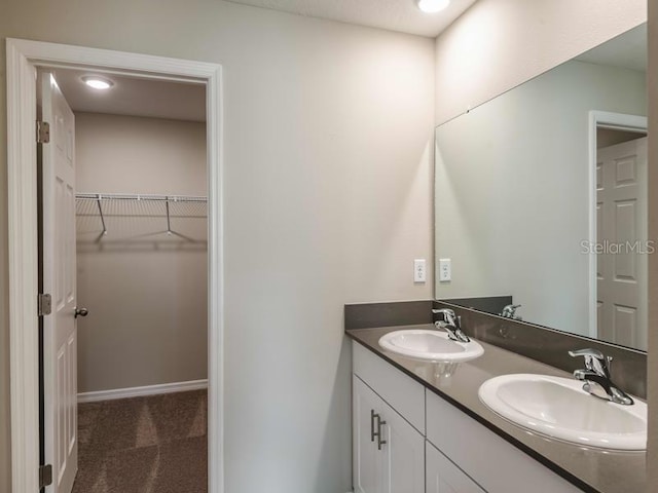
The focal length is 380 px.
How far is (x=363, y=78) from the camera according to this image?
6.32 feet

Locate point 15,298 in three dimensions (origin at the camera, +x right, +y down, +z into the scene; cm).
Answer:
(-122, 20, 149)

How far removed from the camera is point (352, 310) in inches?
75.4

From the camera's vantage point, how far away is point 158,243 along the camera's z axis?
3.29m

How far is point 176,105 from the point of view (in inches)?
116

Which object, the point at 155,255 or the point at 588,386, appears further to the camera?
the point at 155,255

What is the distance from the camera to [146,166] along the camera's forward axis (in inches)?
128

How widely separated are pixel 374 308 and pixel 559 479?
1.21 meters

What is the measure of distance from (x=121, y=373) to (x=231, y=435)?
1.98m

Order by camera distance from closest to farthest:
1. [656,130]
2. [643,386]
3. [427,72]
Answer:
1. [656,130]
2. [643,386]
3. [427,72]

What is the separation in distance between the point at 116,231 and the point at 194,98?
4.25ft

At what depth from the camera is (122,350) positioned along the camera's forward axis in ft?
10.5

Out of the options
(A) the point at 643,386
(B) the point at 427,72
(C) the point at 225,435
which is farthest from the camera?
(B) the point at 427,72

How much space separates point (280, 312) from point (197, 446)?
4.39 ft

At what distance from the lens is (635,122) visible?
1.13 meters

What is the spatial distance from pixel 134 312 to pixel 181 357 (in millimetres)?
568

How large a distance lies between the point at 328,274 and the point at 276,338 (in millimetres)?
395

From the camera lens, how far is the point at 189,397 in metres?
3.25

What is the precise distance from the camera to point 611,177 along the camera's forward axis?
1214mm

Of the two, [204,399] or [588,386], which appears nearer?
[588,386]

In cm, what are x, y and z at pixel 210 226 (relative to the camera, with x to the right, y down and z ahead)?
(-53, -9, 171)

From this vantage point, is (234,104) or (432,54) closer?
(234,104)

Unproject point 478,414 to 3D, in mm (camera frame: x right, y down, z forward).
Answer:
(384, 431, 978)
